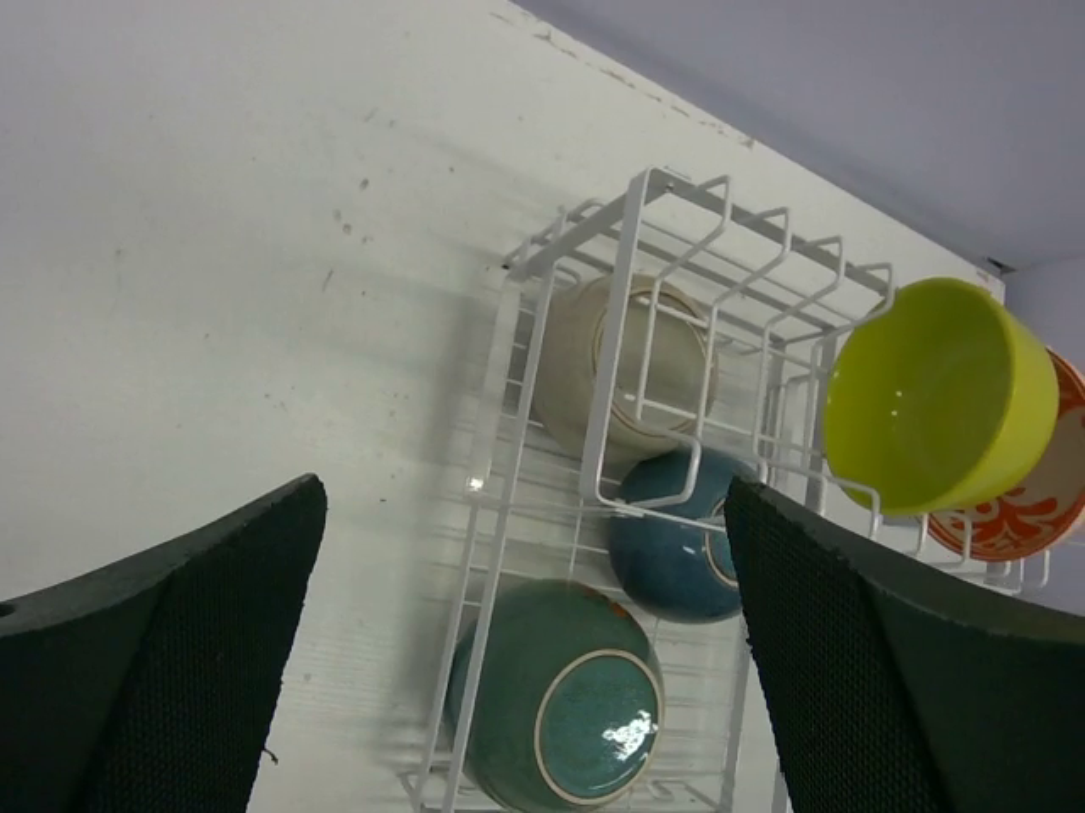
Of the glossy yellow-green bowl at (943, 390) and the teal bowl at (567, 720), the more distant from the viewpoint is the teal bowl.
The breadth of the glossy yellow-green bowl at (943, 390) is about 10.2 centimetres.
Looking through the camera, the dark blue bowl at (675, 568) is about 45.6 centimetres away.
